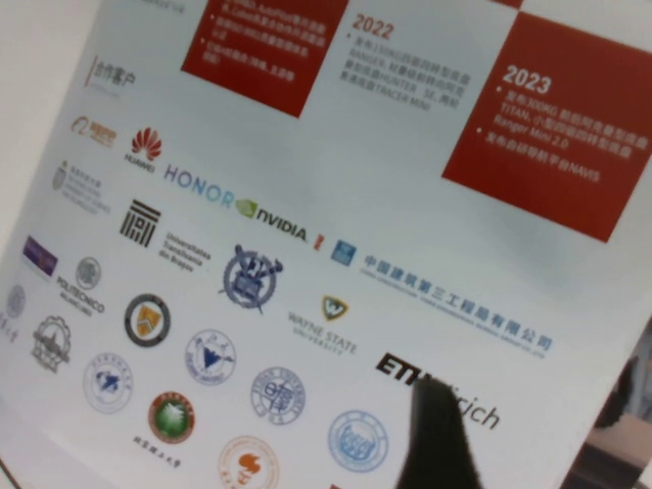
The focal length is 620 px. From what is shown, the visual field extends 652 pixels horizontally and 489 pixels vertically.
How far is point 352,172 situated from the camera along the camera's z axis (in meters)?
0.166

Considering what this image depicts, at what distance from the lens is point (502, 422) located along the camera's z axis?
0.155 m

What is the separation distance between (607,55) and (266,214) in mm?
94

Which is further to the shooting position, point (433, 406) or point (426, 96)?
point (426, 96)

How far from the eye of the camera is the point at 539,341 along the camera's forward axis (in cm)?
15.2

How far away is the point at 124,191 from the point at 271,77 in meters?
0.059

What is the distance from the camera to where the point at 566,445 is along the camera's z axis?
15.3 centimetres

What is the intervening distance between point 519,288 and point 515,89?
50mm

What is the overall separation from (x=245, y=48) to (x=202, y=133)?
2.8 cm

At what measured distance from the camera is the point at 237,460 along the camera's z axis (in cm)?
17.1

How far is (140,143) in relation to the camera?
0.195m

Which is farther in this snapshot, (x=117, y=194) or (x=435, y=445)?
(x=117, y=194)

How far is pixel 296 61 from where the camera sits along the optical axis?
176mm

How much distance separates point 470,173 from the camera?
0.158 m

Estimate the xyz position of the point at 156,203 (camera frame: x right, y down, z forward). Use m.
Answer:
(-0.051, -0.012, 0.188)

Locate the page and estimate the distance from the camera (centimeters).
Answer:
(307, 204), 16.9 centimeters

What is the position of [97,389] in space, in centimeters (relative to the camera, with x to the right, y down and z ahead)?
(-7.0, 4.5, 19.1)
